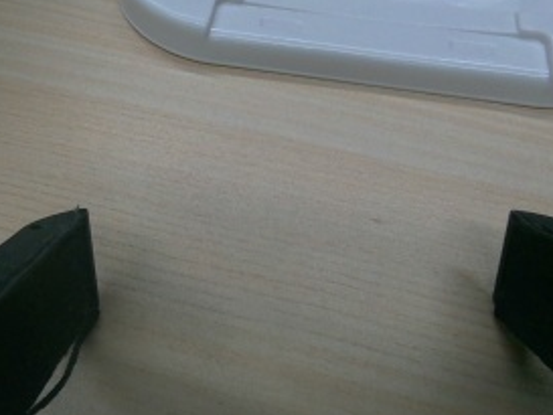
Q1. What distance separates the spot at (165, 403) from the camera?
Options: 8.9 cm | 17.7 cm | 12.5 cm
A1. 8.9 cm

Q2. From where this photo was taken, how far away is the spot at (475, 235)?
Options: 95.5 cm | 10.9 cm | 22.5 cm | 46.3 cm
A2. 10.9 cm

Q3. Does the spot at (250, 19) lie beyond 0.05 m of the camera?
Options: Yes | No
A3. Yes

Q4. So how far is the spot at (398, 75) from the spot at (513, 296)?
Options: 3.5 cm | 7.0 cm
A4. 7.0 cm

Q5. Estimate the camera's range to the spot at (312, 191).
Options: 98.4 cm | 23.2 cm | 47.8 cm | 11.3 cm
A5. 11.3 cm

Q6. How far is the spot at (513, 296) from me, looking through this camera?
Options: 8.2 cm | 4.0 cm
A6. 8.2 cm

